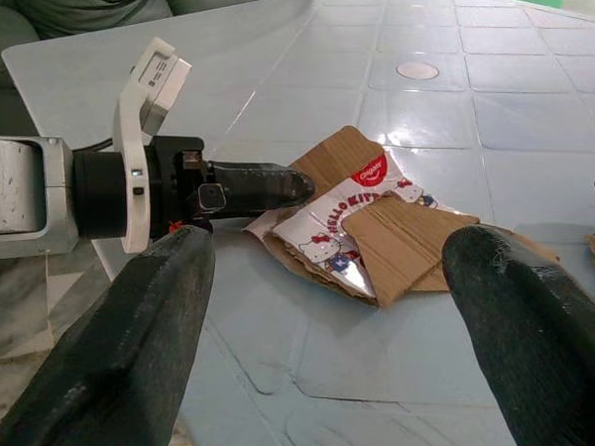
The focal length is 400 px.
Operator: If I'm looking through this camera, how far away is pixel (178, 292)? No need to be exact. Reply in plain English.
Robot: Its depth is about 3 inches.
Operator: Camera-to-pixel (419, 148) range? No need to be exact. Reply in plain English.
Robot: 13 inches, roughly.
Operator: How far off is pixel (236, 116) from whoever took this picture? No need to be exact. Reply in plain English.
Robot: 15 inches, roughly.
Operator: Is pixel (272, 288) more remote from the camera than pixel (537, 394)? Write 1 for yes and 0 for no.
Robot: 1
Operator: Which is further off, pixel (410, 82) or pixel (380, 334)? Reply in plain English.
Robot: Pixel (410, 82) is farther.
